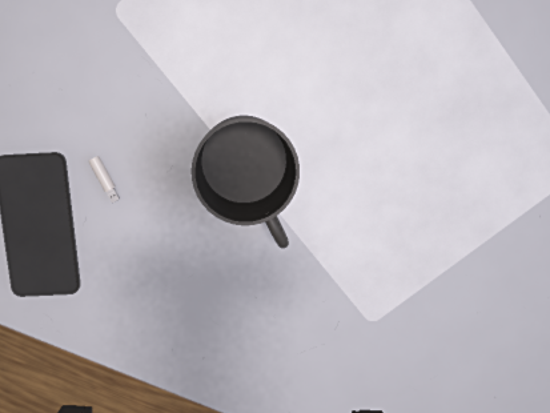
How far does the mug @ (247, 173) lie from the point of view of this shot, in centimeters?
48.1 centimeters
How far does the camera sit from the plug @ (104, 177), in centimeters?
46.4 centimeters
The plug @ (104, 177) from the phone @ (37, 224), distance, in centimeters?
8.1 centimeters
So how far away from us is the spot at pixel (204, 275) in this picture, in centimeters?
50.3 centimeters
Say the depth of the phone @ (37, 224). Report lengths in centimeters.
47.2 centimeters
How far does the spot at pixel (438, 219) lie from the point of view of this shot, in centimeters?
50.8 centimeters
